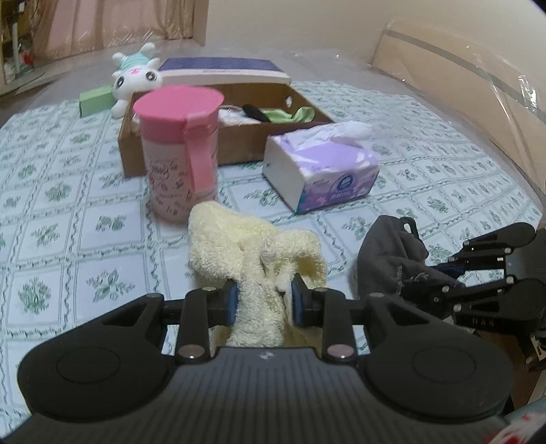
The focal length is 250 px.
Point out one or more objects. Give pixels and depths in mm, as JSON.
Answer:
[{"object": "green-patterned tablecloth", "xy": [68, 222], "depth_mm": 253}, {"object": "cardboard box", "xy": [239, 143], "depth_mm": 356}, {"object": "white plush toy", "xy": [137, 75], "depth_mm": 449}, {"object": "pale yellow towel", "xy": [239, 246], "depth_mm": 154}, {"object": "purple tissue pack", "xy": [324, 171], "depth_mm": 290}, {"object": "pink lidded jug", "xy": [181, 154], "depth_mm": 229}]

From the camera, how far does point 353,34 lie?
4.461 ft

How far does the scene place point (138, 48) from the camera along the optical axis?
1277mm

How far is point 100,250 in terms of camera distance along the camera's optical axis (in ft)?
0.780

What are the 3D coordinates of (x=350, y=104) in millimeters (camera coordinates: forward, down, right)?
(669, -328, 248)

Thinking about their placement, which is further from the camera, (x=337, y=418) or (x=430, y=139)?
(x=430, y=139)

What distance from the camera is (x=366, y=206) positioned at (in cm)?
35.1

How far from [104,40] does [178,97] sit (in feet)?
6.728

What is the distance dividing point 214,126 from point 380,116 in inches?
23.45

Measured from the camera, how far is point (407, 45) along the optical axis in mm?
1243

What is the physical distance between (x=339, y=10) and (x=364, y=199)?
1.595 metres

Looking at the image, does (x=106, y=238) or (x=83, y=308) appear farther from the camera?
(x=106, y=238)

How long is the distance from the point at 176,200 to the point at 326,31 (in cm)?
164.3

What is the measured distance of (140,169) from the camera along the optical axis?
327mm

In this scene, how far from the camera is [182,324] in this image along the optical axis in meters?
0.073

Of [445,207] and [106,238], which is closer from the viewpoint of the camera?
[106,238]

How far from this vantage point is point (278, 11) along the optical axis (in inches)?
44.40

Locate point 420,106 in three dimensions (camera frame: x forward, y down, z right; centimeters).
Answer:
(92.3, -49.9, 70.2)
